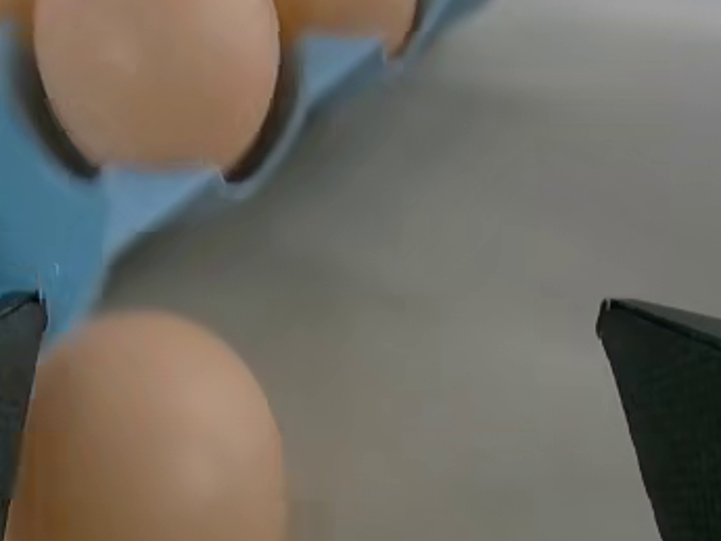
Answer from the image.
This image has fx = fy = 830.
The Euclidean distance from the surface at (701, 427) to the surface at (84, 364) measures 2.9 in.
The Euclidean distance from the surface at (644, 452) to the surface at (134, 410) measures 2.4 in.
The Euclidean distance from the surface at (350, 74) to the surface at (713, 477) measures 4.6 in.
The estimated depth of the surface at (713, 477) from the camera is 3.3 in.
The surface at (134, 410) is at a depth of 4.0 in.
